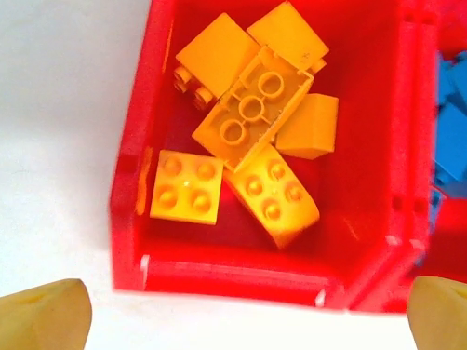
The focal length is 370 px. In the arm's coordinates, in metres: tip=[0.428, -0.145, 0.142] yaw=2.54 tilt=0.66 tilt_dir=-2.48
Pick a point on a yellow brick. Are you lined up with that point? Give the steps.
Yellow brick: at (307, 136)
Where the gripper would land if it went straight down: (209, 266)
Error right in the image ≈ 0.056 m
Error up in the image ≈ 0.067 m
Image right, in the arm's axes = (cos(yaw), sin(yaw)) = (cos(2.54), sin(2.54)) = (-0.824, 0.566)
Image up, in the arm's axes = (-sin(yaw), cos(yaw)) = (-0.566, -0.824)
Move = error right · image right + error up · image up = 0.056 · (-0.824, 0.566) + 0.067 · (-0.566, -0.824) = (-0.084, -0.024) m
Target = tip + move = (0.428, -0.145) + (-0.084, -0.024) = (0.344, -0.169) m
Distance to move = √((-0.084)² + (-0.024)²) = 0.087 m
Lined up (within 0.02 m)? 0.087 ≥ 0.02, so no
